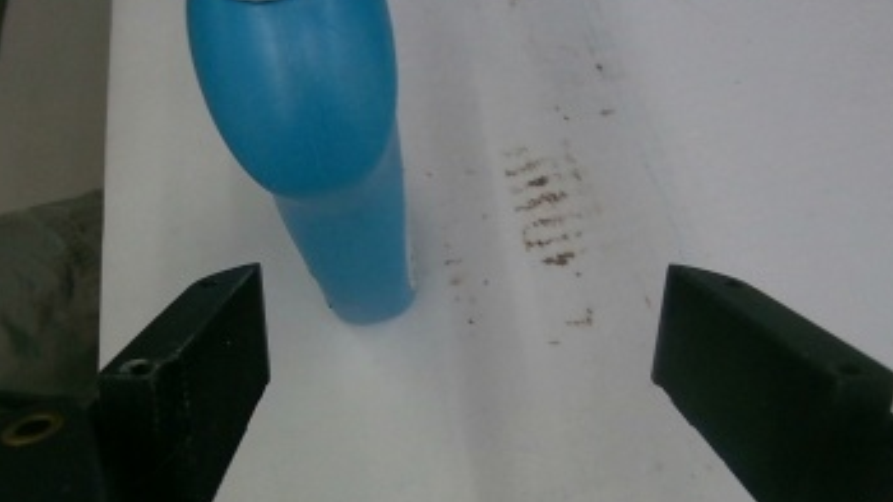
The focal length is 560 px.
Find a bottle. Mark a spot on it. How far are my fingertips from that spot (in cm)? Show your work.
Where the fingertips would meet: pixel (453, 299), depth: about 11.2 cm
Bottle: pixel (309, 103), depth: about 13.6 cm
Forward = object depth - fingertip depth = 13.6 - 11.2 = 2.4 cm
Right of the fingertips: about -3.3 cm
Down from the fingertips: about -4.7 cm
Straight-line distance = sqrt(forward^2 + right^2 + down^2) = sqrt(2.4^2 + (-3.3)^2 + (-4.7)^2) = 6.2 cm
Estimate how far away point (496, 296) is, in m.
0.280
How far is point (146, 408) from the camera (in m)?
0.066
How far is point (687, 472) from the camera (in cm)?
24.5
